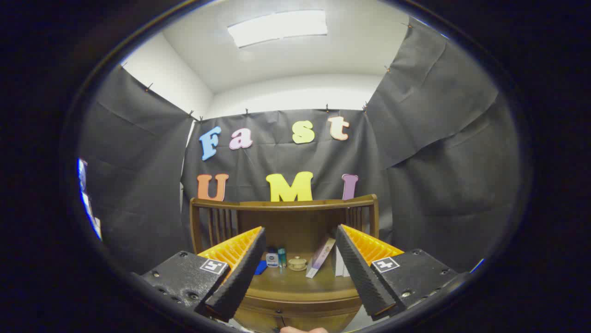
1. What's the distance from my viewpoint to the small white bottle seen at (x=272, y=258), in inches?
roughly 22.5 in
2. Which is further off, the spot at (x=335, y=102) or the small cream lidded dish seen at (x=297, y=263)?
the spot at (x=335, y=102)
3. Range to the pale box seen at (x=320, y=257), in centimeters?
roughly 46.0 cm
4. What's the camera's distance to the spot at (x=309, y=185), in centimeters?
roughly 103.3 cm
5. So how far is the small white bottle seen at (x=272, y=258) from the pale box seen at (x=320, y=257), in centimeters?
roughly 25.9 cm
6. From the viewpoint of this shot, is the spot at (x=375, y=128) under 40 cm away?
no
